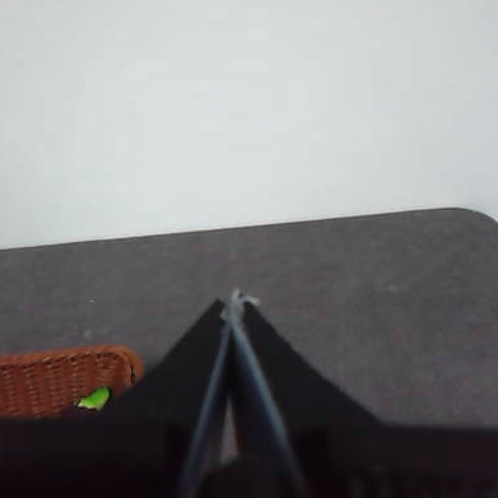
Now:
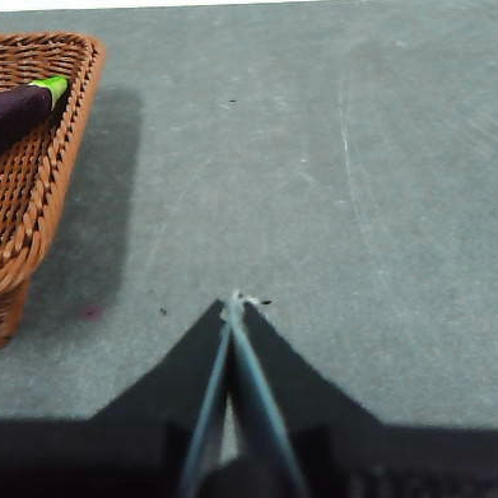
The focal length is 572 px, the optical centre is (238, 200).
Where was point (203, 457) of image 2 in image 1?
on the gripper
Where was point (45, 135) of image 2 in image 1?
hidden
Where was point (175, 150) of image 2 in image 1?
hidden
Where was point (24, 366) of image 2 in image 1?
out of view
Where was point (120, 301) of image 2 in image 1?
out of view
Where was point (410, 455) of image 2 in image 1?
on the gripper
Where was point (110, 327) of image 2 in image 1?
out of view
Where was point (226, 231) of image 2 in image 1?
out of view
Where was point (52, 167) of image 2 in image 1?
out of view
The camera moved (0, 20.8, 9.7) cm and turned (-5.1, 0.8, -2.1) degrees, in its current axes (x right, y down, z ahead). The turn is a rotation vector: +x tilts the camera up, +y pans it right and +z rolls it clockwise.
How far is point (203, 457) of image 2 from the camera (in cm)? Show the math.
Same point in image 1: it moves with the camera, so can't triangulate
Estimated depth ≈ 8.7 cm
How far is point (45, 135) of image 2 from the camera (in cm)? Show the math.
Same point in image 1: hidden, so can't triangulate
Estimated depth ≈ 41.2 cm
